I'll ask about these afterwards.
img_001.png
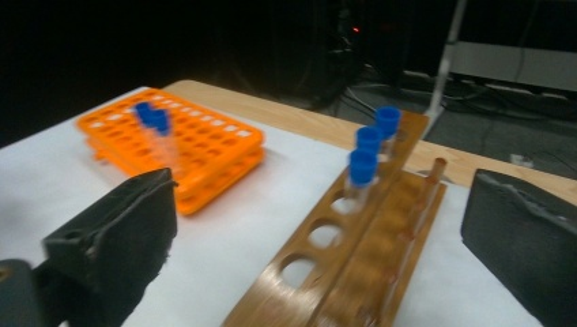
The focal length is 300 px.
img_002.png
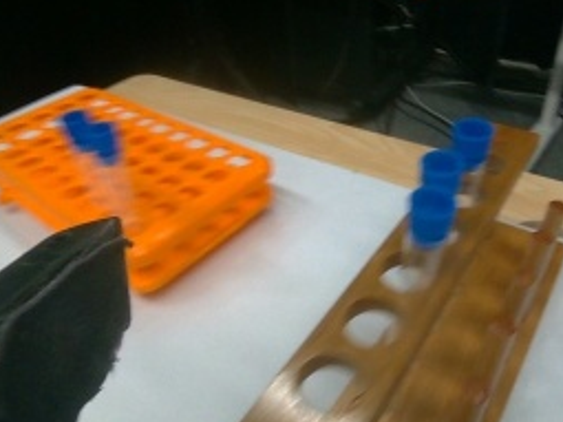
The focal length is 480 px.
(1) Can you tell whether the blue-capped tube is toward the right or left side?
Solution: right
